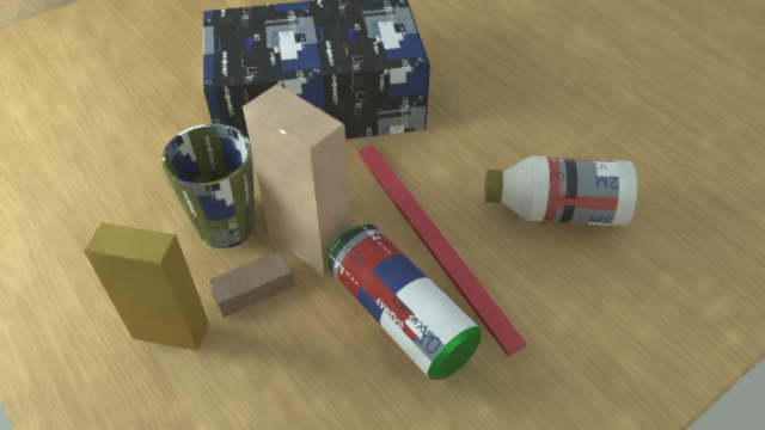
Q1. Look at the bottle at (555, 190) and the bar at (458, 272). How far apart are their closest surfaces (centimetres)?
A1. About 4.9 cm.

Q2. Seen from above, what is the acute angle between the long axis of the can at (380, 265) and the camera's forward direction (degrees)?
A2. About 39°.

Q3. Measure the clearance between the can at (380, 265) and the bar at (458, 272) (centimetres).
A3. About 2.2 cm.

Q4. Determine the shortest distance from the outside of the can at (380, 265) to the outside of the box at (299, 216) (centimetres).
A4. About 0.4 cm.

